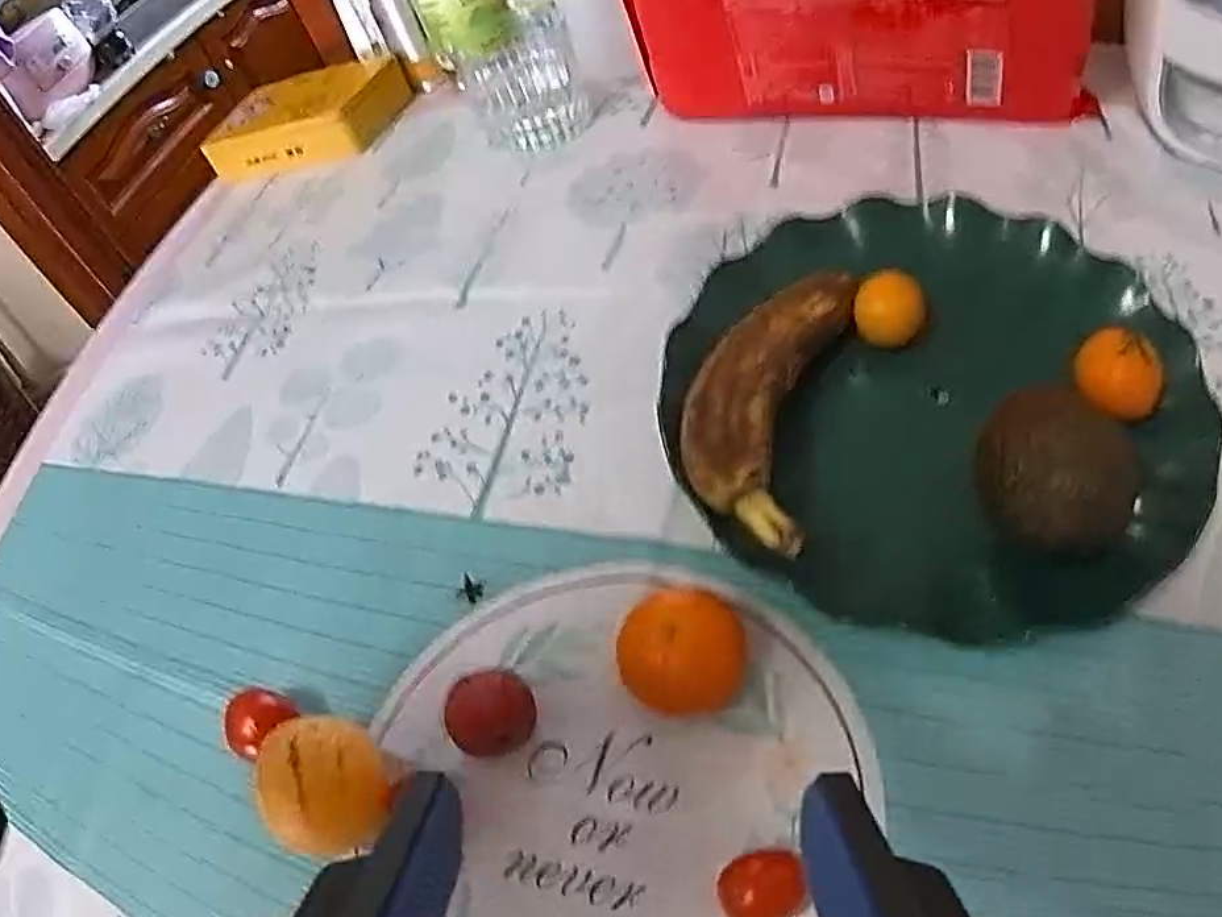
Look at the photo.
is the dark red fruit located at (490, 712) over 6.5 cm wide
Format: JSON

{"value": false}

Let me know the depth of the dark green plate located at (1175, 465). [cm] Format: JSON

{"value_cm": 26.4}

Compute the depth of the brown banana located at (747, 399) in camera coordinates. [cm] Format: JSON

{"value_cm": 29.6}

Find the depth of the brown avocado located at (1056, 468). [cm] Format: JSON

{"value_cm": 23.7}

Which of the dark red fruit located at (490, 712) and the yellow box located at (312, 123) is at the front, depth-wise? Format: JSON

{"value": "dark red fruit"}

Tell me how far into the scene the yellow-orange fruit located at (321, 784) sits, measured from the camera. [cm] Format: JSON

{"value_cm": 25.7}

